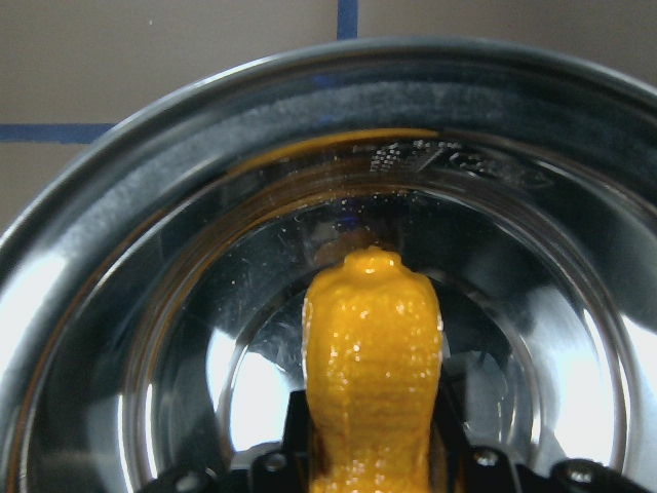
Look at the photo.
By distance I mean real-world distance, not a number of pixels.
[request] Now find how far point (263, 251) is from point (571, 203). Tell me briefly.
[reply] The straight-line distance between point (571, 203) and point (263, 251) is 4.3 in.
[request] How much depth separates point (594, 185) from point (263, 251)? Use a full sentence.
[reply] Relative to the camera, point (263, 251) is deeper than point (594, 185) by 2.1 in.
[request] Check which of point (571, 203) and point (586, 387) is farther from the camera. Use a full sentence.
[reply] Measured from the camera, the farther of point (571, 203) and point (586, 387) is point (586, 387).
